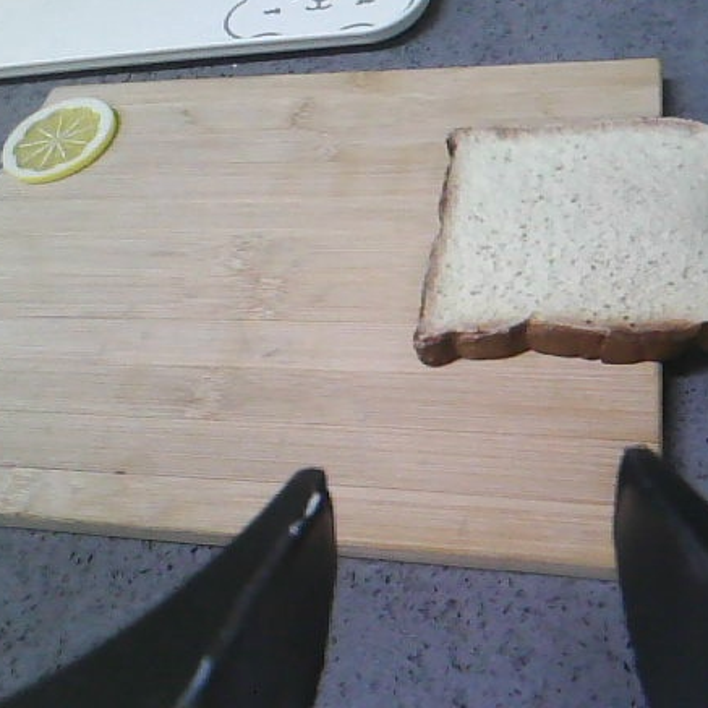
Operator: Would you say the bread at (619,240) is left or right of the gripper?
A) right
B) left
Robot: A
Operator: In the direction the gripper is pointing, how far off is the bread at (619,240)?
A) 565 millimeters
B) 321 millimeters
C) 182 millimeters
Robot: C
